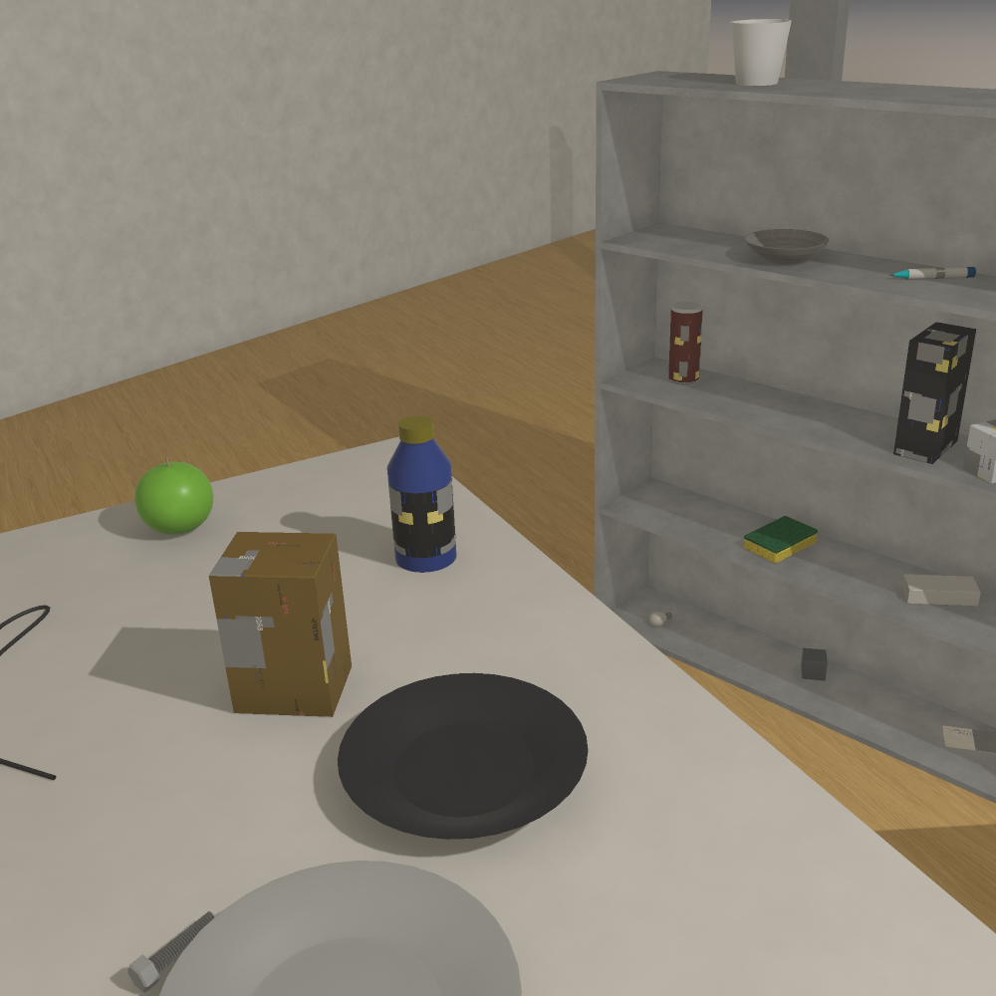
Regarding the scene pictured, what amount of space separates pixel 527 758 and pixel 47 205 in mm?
2925

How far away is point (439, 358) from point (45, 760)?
9.420 ft

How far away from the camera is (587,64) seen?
15.341ft

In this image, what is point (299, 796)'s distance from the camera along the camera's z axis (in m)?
0.723

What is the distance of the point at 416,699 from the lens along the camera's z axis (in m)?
0.785

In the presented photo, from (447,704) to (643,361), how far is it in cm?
131.9

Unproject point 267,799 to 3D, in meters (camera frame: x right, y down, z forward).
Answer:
(-0.152, 0.198, 0.721)

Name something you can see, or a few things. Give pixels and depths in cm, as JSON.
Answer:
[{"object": "bolt", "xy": [163, 957], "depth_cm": 59.7}, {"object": "box", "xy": [282, 622], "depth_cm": 76.1}]

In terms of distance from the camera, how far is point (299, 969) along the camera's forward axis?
1.954 feet

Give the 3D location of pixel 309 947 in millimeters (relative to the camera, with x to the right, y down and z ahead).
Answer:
(-105, 250, 608)

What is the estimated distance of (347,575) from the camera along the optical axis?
973mm

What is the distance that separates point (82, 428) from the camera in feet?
10.305

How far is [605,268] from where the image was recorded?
184.0 centimetres

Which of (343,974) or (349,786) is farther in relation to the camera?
(349,786)

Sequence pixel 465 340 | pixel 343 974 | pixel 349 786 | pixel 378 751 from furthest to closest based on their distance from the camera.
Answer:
pixel 465 340 → pixel 378 751 → pixel 349 786 → pixel 343 974

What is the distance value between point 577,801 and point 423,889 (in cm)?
12.9

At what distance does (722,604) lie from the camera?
6.999 ft

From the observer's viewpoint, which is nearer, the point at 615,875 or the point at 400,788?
the point at 615,875
